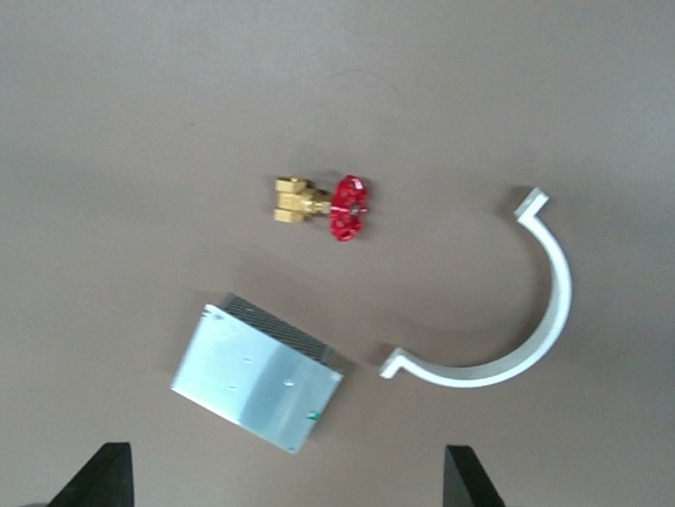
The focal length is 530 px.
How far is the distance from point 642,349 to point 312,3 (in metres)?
0.385

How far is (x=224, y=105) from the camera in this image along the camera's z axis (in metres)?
0.438

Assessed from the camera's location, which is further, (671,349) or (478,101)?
(671,349)

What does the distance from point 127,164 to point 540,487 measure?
480mm

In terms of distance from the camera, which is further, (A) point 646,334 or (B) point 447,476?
(A) point 646,334

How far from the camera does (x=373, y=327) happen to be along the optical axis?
0.472 metres

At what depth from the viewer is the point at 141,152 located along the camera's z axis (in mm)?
460

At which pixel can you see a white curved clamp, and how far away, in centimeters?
[536,336], 44.1 centimeters

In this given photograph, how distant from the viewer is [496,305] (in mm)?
451

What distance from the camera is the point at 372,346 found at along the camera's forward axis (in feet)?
1.566

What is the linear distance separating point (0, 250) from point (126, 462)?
17.97 inches

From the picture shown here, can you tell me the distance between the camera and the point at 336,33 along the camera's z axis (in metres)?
0.412

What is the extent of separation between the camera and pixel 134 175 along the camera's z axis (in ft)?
1.531

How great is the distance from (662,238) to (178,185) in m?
0.398

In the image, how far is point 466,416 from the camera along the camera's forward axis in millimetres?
482

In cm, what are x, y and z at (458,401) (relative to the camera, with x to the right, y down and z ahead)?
(11.0, 13.4, 47.9)

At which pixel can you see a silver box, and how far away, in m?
[256, 375], 0.459 m

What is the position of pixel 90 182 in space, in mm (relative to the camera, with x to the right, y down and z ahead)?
(-224, -64, 474)

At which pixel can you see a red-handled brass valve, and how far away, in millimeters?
(323, 204), 423 millimeters

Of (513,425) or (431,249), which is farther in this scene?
(513,425)
